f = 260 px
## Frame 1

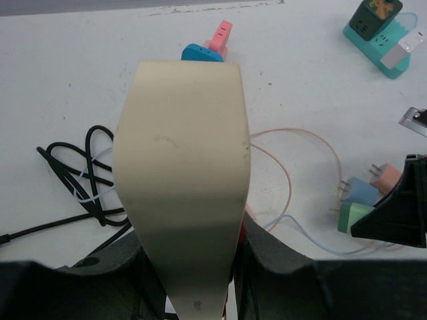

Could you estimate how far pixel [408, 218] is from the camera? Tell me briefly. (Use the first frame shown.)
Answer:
Depth: 30.0 cm.
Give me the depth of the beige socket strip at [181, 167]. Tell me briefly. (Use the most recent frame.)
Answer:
Estimated at 6.0 cm.
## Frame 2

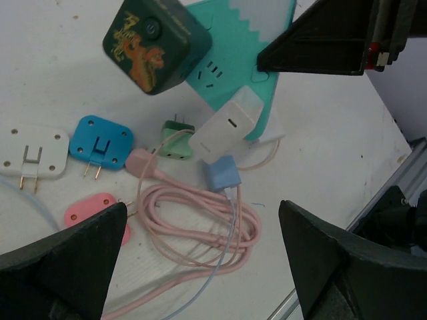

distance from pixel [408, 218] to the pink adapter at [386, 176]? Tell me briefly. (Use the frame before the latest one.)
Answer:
~14.0 cm
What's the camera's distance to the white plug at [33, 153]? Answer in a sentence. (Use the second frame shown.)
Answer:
The camera is 27.5 cm from the white plug at [33, 153].
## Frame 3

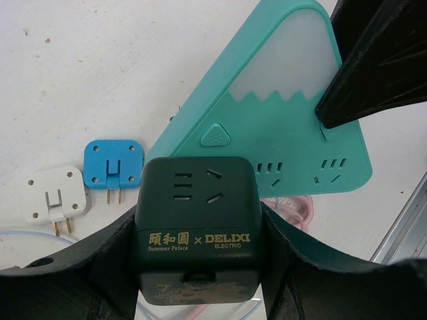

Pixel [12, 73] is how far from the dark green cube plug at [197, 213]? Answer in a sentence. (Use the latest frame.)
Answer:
It's about 33.7 cm.
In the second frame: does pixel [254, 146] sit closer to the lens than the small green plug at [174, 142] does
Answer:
nope
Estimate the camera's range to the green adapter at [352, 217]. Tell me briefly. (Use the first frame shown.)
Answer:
Around 35.3 cm.
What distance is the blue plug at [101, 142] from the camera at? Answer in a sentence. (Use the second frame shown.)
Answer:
Its depth is about 30.7 cm.
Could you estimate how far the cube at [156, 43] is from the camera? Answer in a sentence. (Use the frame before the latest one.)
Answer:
The cube at [156, 43] sits about 17.8 cm away.
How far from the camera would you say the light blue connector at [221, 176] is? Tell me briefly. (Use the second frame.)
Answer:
Somewhere near 34.8 cm.
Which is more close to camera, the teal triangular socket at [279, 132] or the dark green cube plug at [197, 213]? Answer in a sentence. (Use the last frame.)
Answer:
That's the dark green cube plug.
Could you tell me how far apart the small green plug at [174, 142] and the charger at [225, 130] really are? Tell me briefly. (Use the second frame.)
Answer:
Roughly 15.1 cm.
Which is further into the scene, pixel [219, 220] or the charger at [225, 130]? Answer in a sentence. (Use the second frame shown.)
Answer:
Pixel [219, 220] is further away.
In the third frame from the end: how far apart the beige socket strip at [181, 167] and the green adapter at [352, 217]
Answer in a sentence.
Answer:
They're about 35.8 cm apart.
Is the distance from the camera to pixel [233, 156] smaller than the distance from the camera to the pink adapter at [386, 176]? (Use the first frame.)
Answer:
yep
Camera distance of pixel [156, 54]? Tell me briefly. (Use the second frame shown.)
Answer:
Estimated at 18.1 cm.
